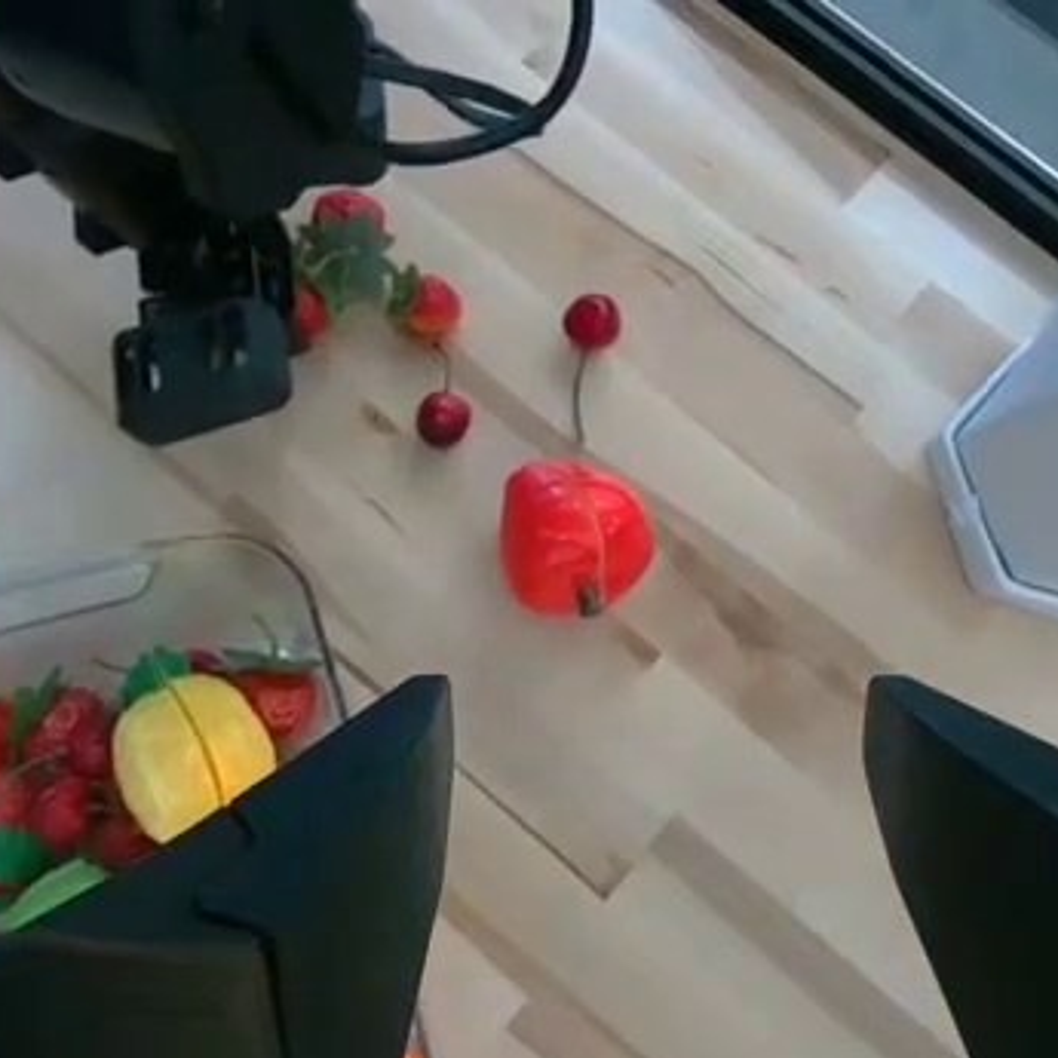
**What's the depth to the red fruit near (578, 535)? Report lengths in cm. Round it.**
37

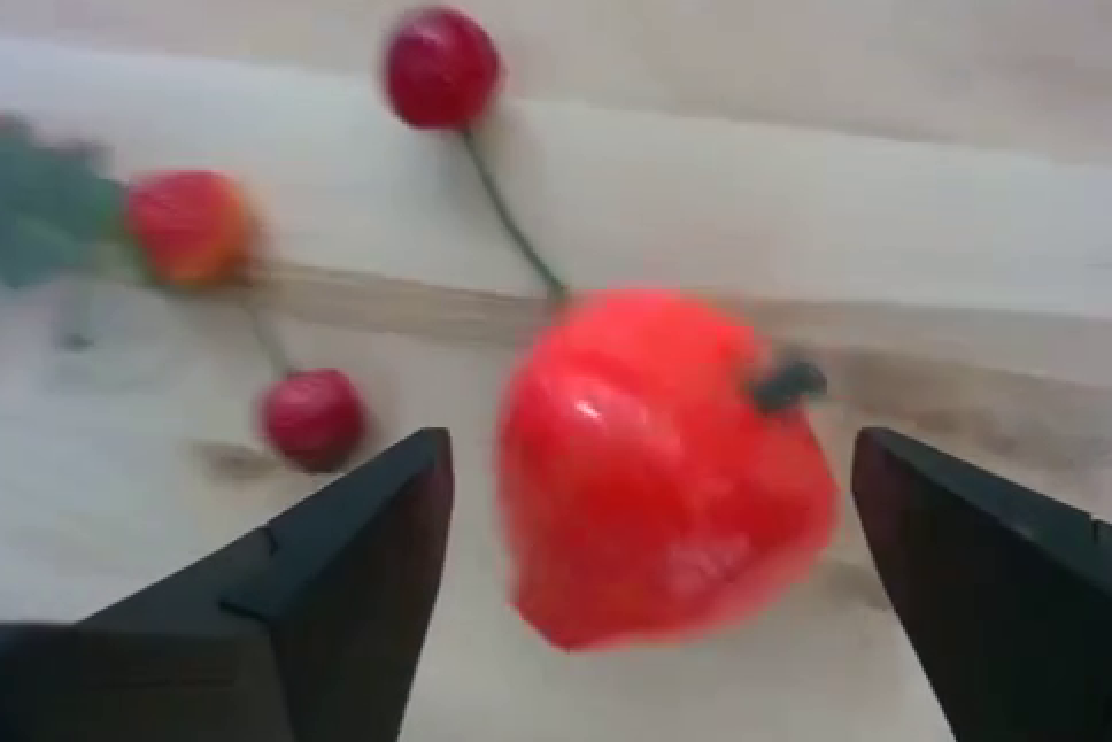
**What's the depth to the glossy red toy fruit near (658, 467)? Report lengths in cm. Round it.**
12

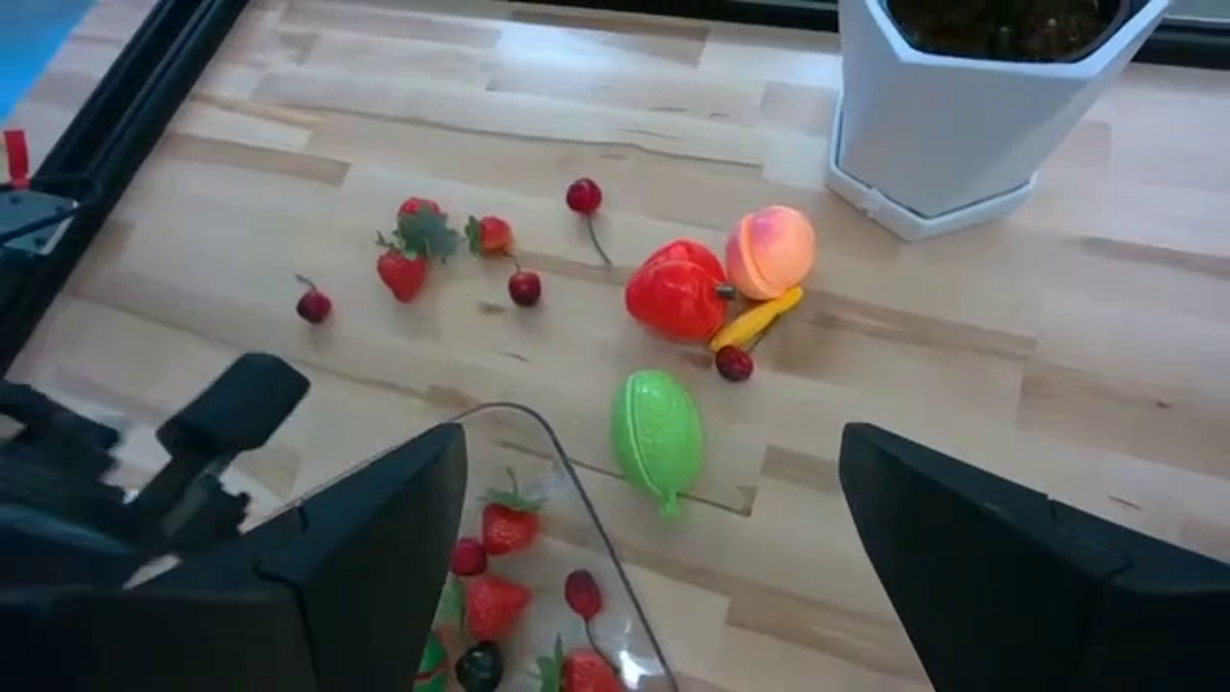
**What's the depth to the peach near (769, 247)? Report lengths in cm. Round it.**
37

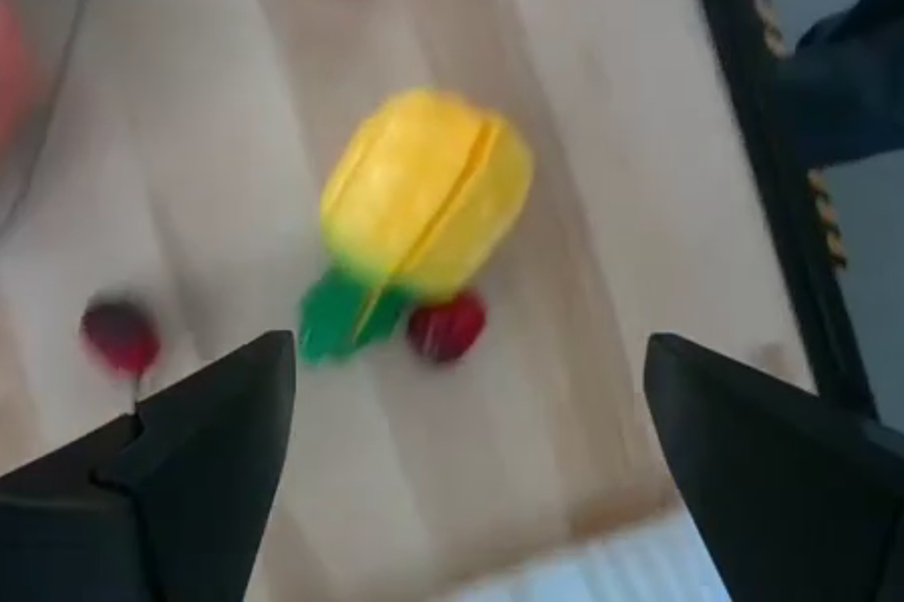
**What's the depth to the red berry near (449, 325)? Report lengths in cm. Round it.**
18

